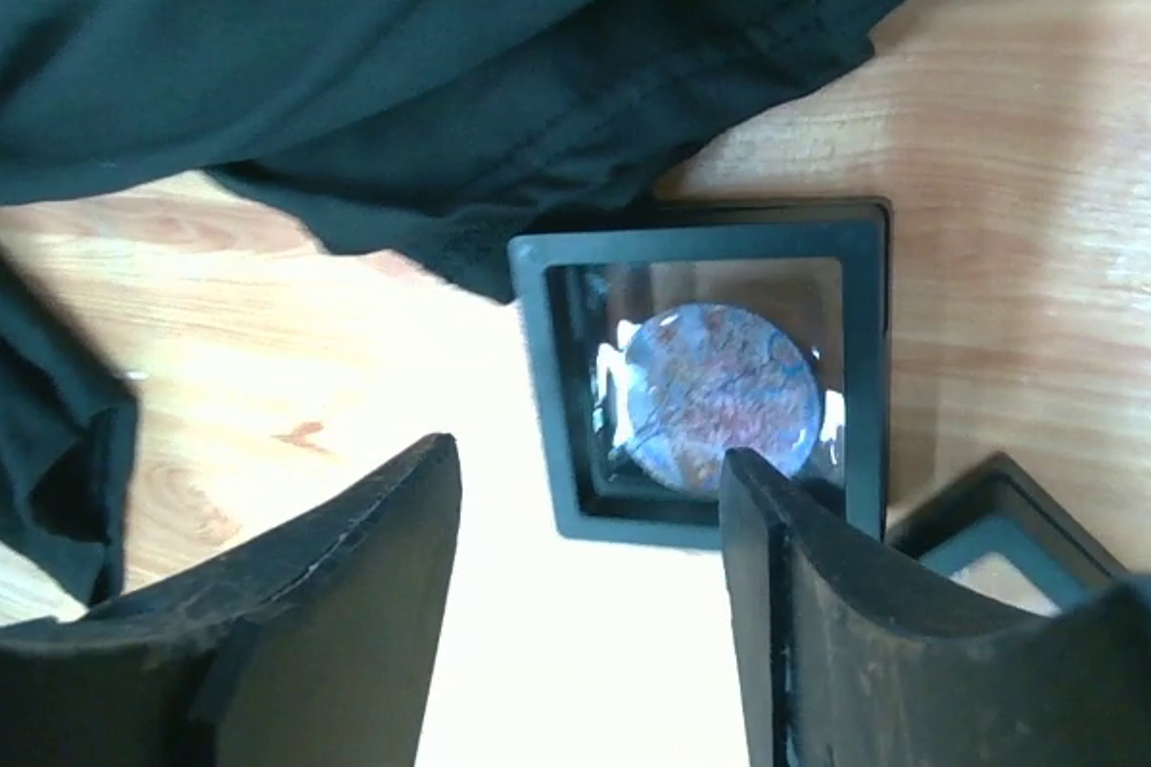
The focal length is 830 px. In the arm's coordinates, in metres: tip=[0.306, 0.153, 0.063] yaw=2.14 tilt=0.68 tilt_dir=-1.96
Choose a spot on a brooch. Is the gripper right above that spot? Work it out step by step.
Brooch: at (718, 395)
Where the gripper would land: (646, 401)
Offset right in the image ≈ 0.015 m
Offset up in the image ≈ 0.003 m
Image right, in the arm's axes = (cos(yaw), sin(yaw)) = (cos(2.14), sin(2.14)) = (-0.539, 0.842)
Image up, in the arm's axes = (-sin(yaw), cos(yaw)) = (-0.842, -0.539)
Move = offset right · image right + offset up · image up = 0.015 · (-0.539, 0.842) + 0.003 · (-0.842, -0.539) = (-0.011, 0.011) m
New position = tip + move = (0.306, 0.153) + (-0.011, 0.011) = (0.295, 0.164) m
Length of the move = √((-0.011)² + 0.011²) = 0.016 m
Lined up (within 0.02 m)? 0.016 < 0.02, so yes
